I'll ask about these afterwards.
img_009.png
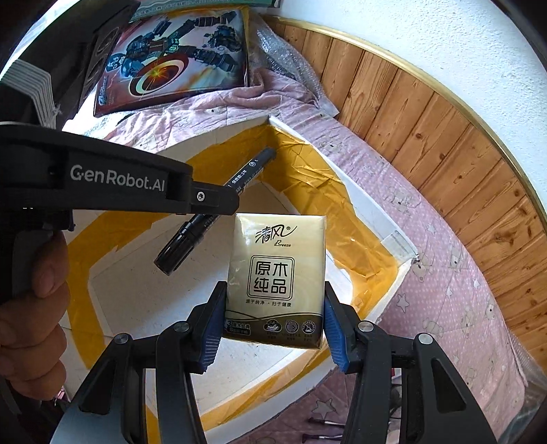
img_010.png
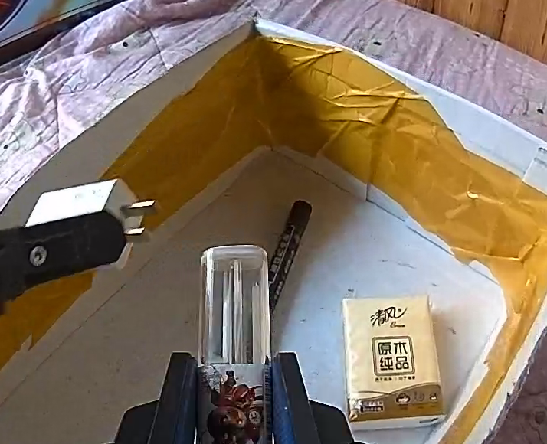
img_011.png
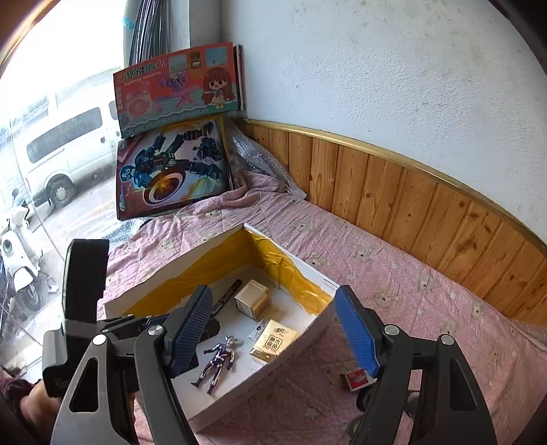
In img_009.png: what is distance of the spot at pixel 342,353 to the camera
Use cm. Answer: 6.7 centimetres
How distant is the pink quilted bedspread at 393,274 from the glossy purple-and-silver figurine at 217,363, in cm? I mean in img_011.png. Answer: 41.3 centimetres
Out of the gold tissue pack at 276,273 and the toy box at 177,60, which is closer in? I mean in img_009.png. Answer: the gold tissue pack
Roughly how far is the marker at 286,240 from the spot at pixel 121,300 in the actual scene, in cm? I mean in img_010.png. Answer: 11.8 centimetres
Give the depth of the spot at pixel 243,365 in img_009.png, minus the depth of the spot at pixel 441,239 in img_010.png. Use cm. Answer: -11.6 centimetres
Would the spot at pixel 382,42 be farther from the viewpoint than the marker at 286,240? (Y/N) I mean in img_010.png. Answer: Y
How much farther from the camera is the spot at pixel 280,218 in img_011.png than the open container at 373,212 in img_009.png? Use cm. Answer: 41.5 centimetres
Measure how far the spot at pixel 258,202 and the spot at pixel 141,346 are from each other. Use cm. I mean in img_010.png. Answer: 13.2 centimetres
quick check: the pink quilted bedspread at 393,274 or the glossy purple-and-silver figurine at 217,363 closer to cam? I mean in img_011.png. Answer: the glossy purple-and-silver figurine
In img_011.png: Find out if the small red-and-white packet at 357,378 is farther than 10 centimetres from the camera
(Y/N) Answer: Y
